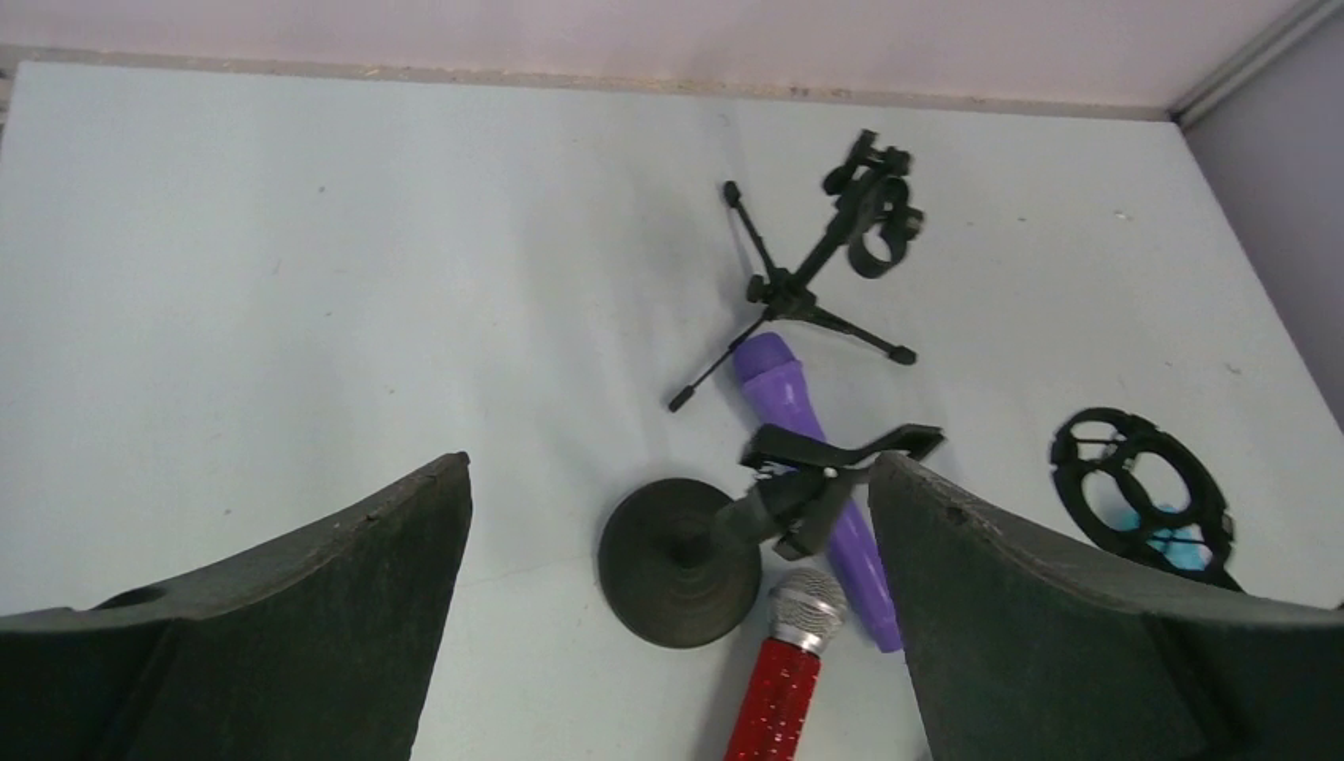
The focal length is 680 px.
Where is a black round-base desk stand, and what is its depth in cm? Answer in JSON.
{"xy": [679, 585], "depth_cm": 43.5}
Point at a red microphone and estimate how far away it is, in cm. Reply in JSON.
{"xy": [809, 606], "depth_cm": 42.0}
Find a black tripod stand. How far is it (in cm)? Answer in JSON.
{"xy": [866, 183], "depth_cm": 38.5}
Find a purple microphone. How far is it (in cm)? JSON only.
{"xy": [767, 365], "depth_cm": 48.1}
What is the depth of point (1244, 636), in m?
0.051
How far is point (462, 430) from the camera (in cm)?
45.6
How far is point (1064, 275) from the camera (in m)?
0.654
